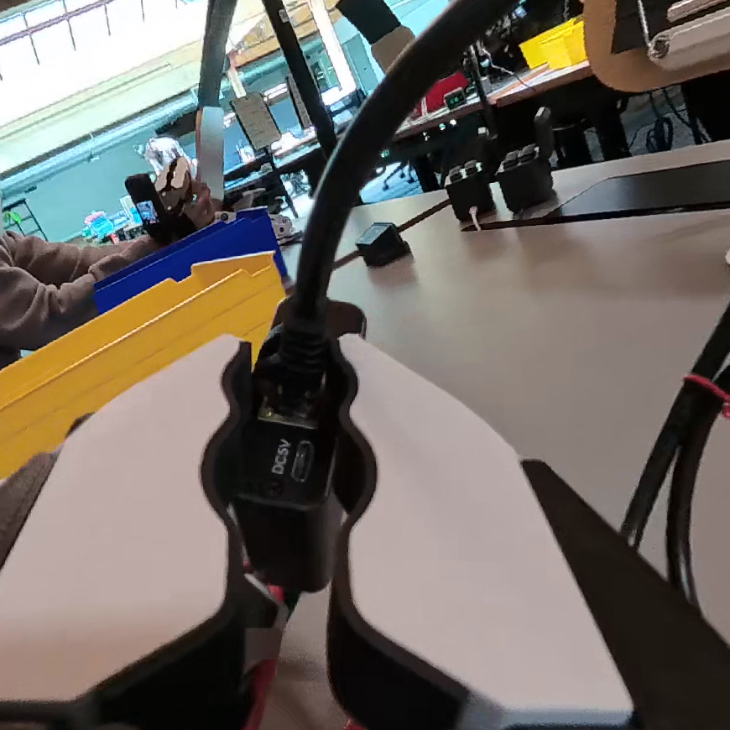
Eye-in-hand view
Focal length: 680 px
Query: Estimate how far from the lens the point at (678, 487) is. Use millimetres.
Result: 188mm
Query: Taking depth into account, what's the distance between the point at (500, 639) and the point at (678, 487), in millimetres?
Result: 134mm
Query: How far away from the viewer does the point at (578, 183) sit, in millimetres?
Result: 799mm
Query: How much further from the camera does the point at (60, 308) appear to be than the point at (427, 619), in millimetres?
Result: 995mm
